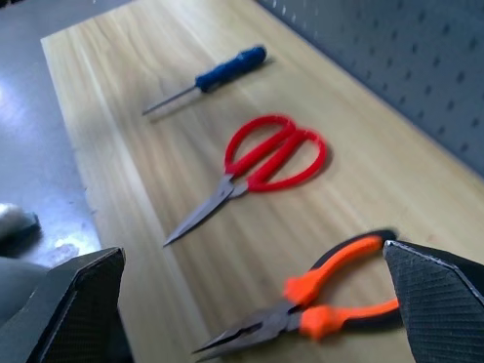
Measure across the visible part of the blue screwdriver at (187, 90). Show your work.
Real span ≈ 15.4 cm
Opposite edges: (143, 113), (266, 51)
Span in the image = √((266 − 143)² + (113 − 51)²) = 138 px
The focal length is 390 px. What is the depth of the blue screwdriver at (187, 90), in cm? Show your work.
Distance = focal length × real span / span in the image = 390 × 15.4 / 138 = 43.5 cm
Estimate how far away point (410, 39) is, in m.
0.318
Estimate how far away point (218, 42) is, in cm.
47.6
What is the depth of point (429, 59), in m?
0.310
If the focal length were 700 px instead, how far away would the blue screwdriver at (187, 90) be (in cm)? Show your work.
Distance = focal length × real span / span in the image = 700 × 15.4 / 138 = 78.1 cm
